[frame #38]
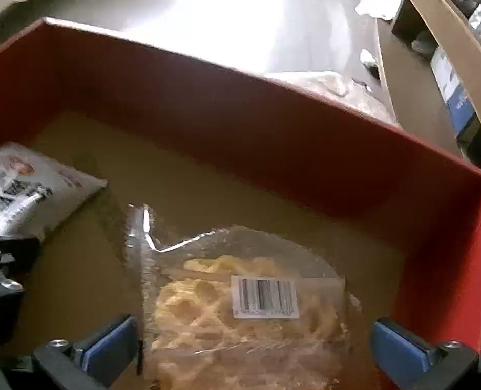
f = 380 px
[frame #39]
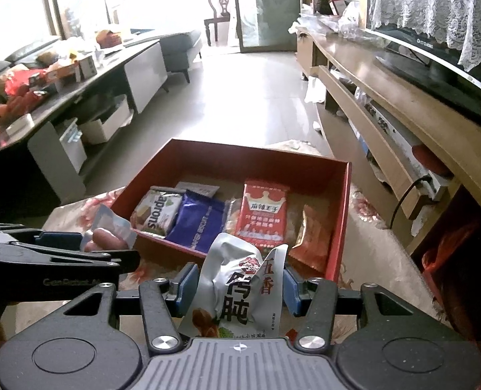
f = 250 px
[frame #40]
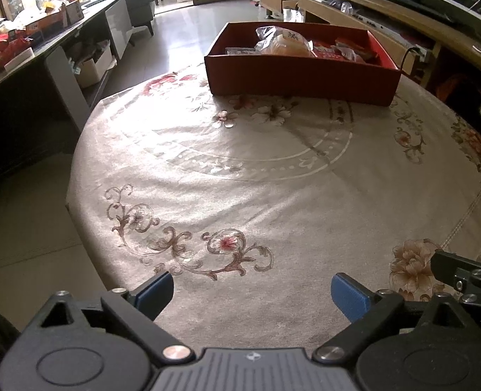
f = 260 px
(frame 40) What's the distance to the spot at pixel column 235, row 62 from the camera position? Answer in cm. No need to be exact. The camera is 33 cm from the spot at pixel column 235, row 62.
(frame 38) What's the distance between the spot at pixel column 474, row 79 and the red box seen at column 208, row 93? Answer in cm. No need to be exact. Around 32 cm.
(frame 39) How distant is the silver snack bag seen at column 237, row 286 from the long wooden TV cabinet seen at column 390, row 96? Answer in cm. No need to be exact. approx 44 cm
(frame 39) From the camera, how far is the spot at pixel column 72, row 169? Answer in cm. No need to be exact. Maybe 61 cm.
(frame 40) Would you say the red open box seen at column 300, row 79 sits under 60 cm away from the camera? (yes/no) Yes
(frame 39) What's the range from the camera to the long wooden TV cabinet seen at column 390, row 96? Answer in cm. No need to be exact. Looks like 37 cm.
